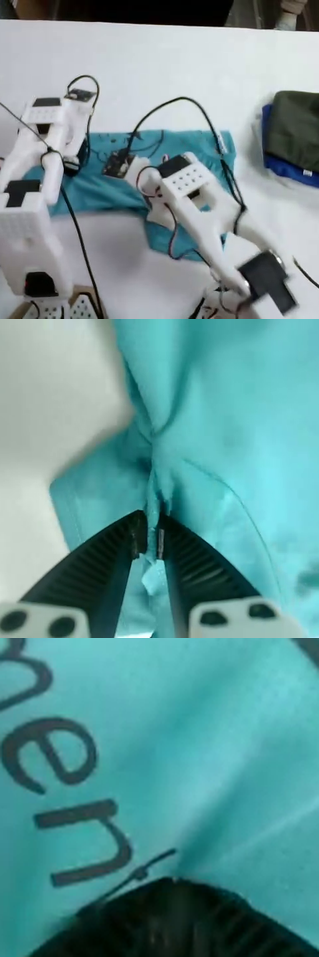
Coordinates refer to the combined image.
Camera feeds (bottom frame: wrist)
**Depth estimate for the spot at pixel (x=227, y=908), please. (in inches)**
Close to 4.6 inches.

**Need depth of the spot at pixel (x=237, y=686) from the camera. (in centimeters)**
10.9 centimeters from the camera.

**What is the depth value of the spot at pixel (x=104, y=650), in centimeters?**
I'd estimate 10.7 centimeters.

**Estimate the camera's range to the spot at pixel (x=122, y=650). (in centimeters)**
It's about 10.7 centimeters away.

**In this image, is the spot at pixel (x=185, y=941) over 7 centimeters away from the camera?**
Yes.

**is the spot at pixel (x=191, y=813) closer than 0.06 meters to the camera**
No.

